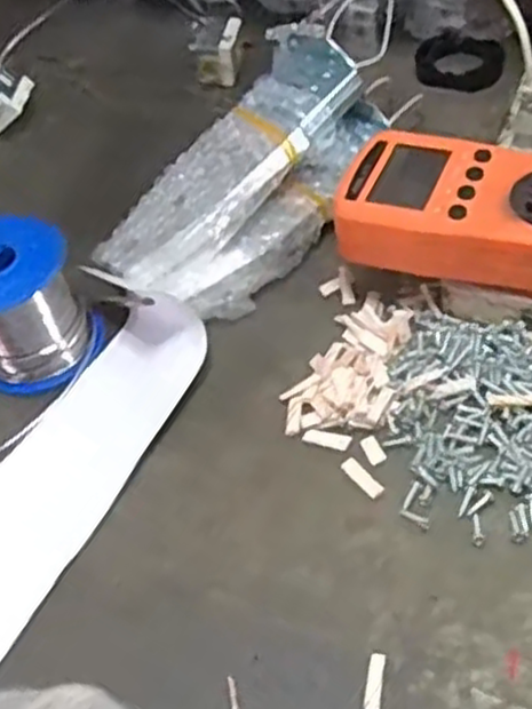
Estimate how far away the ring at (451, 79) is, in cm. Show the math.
Endpoints: (415, 54), (503, 68)
True size ≈ 6.1 cm
Size in the image = √((503 − 415)² + (68 − 54)²) = 89 px
Focal length ≈ 830 px
Depth = focal length × true size ÷ size in the image = 830 × 6.1 ÷ 89 = 56.9 cm
